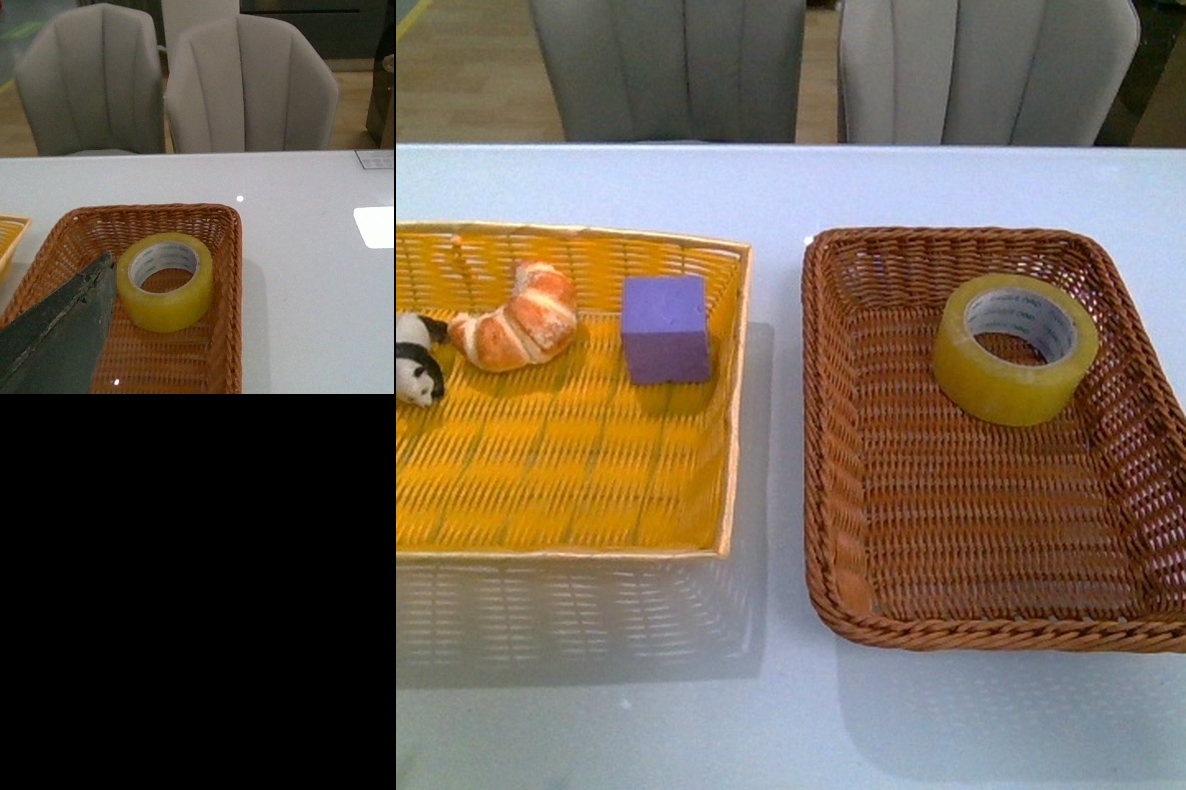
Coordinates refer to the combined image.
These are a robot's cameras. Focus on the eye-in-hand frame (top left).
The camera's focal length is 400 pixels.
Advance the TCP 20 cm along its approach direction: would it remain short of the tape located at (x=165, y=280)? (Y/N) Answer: Y
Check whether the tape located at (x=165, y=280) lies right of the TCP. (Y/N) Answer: N
